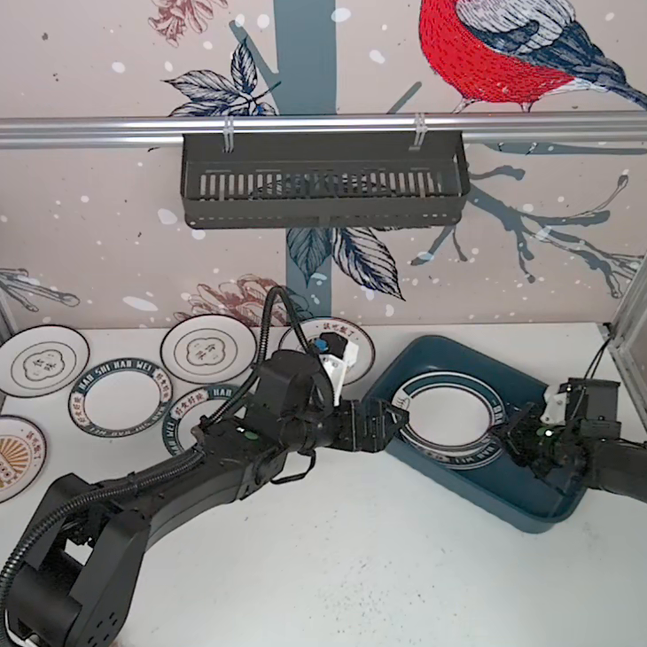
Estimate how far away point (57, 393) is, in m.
1.127
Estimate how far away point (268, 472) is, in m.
0.703
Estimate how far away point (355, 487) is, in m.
1.010
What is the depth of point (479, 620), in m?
0.878
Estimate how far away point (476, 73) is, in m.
0.914
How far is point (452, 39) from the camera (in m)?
0.883
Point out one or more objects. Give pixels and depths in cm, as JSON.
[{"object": "black hanging wire basket", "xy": [227, 181], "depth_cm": 95.3}]
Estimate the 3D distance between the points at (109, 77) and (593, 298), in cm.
92.6
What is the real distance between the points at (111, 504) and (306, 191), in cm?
70.5
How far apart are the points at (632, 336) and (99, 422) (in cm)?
101.1
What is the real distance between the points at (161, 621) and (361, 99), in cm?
79.8
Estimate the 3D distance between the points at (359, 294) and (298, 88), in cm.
39.8
